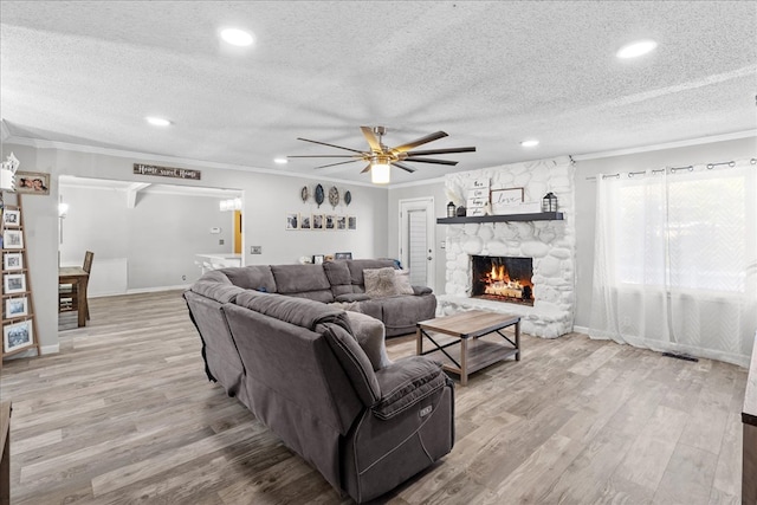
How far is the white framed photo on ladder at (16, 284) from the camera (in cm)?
404.3
